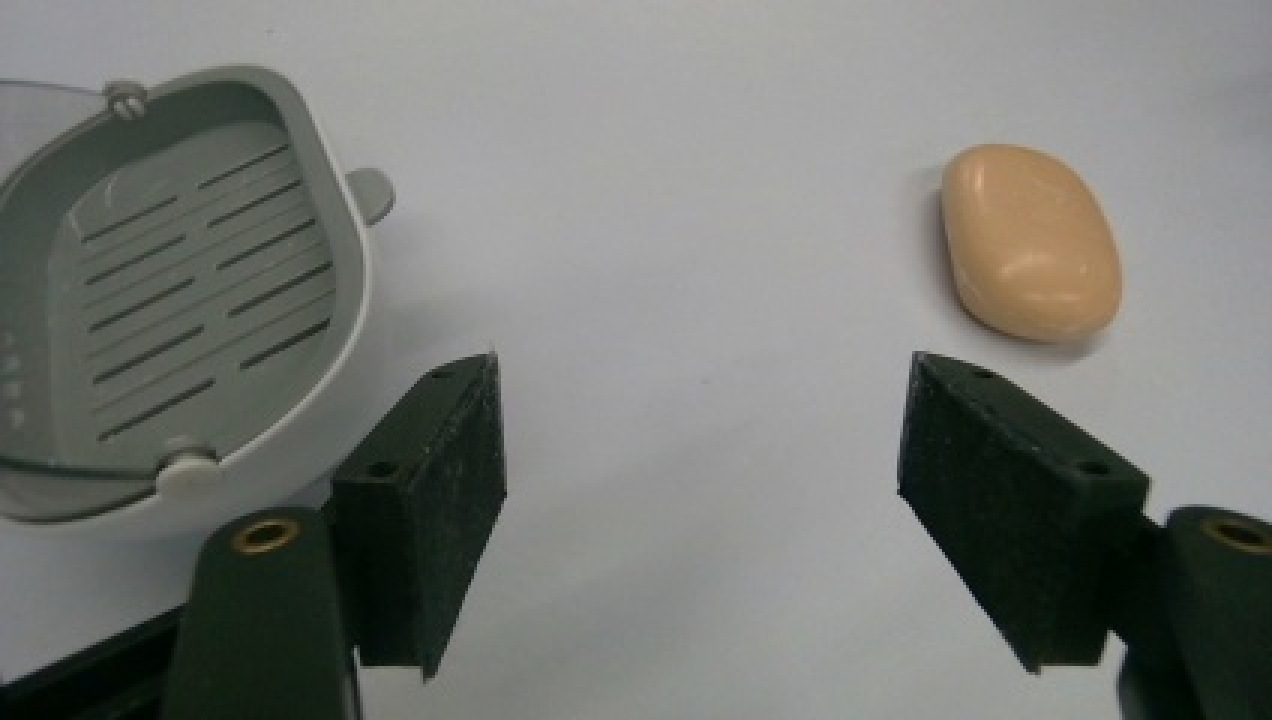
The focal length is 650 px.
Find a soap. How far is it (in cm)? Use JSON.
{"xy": [1030, 244], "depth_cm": 21.2}
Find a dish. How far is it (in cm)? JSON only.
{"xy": [163, 343], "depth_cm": 14.8}
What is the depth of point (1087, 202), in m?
0.229
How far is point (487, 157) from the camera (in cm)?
24.7
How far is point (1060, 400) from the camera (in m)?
0.204
